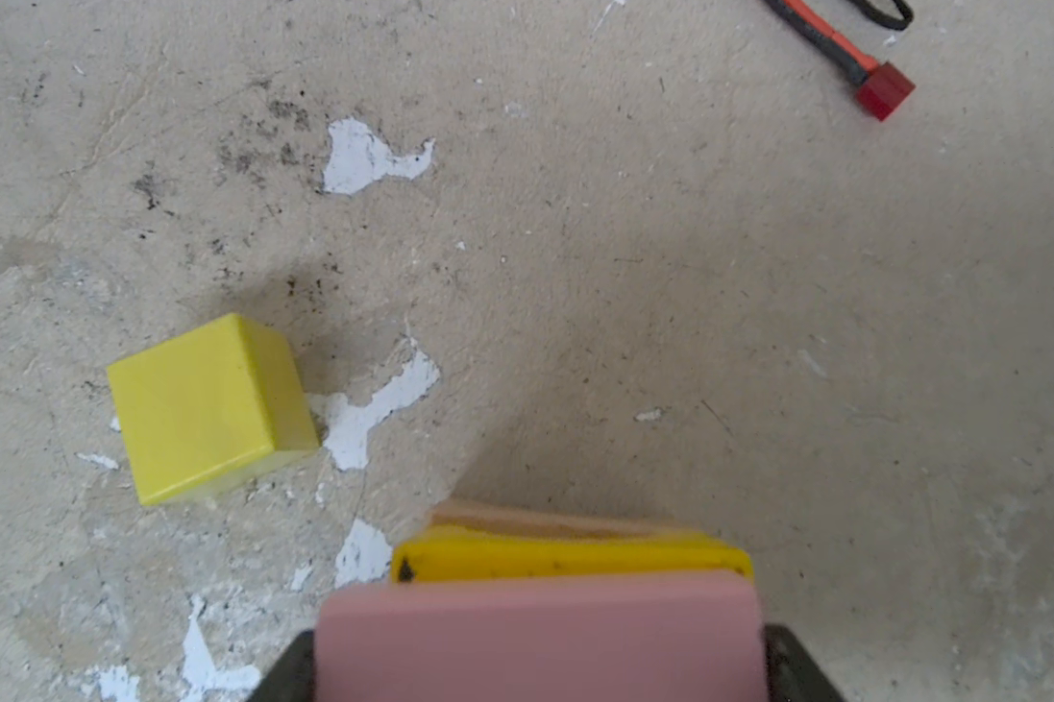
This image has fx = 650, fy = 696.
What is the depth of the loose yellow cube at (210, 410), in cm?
13.1
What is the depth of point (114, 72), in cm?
18.6
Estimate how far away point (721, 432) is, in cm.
16.6
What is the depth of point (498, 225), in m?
0.177
